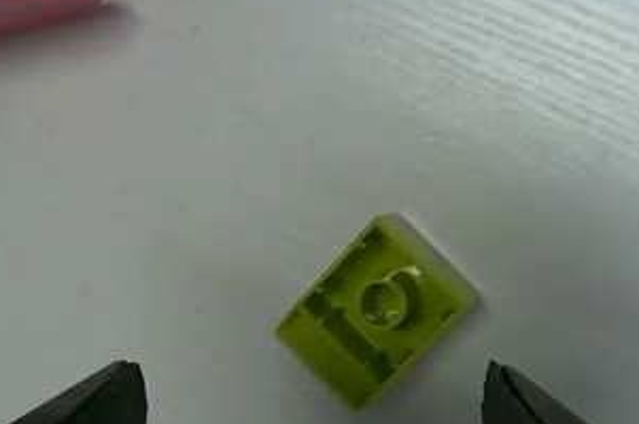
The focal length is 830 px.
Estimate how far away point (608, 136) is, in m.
0.209
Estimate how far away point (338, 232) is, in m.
0.231
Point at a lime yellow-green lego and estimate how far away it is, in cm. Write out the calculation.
Position in the image: (387, 299)
Edges: (317, 373), (433, 252)
Apparent size = sqrt((433 - 317)^2 + (373 - 252)^2) = 168 px
Real size: about 4.4 cm
Depth = focal length * real size / apparent size = 830 * 4.4 / 168 = 21.7 cm
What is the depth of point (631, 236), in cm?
21.0
